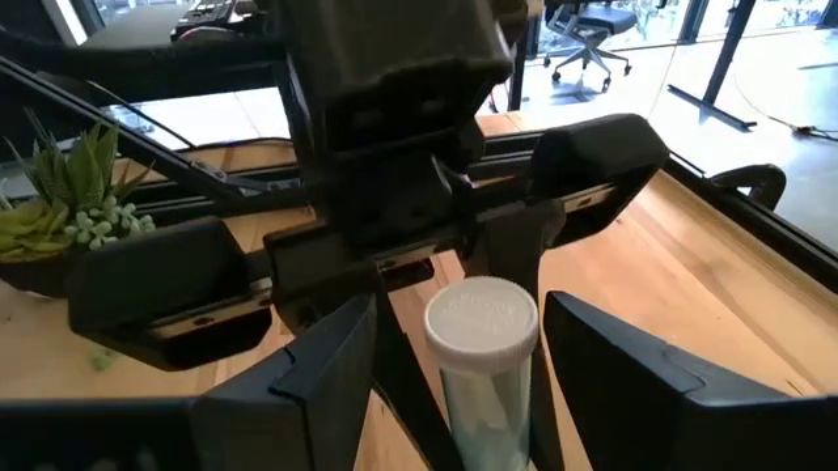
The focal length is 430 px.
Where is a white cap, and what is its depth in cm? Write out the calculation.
Location: (481, 313)
Endpoints: (424, 325), (537, 325)
Size in the image = 537 - 424 = 113 px
Real size ≈ 2.6 cm
Depth = focal length · real size / size in the image = 430 · 2.6 / 113 = 9.9 cm
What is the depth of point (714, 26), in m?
3.611
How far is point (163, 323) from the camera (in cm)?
12.0
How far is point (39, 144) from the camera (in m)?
0.345
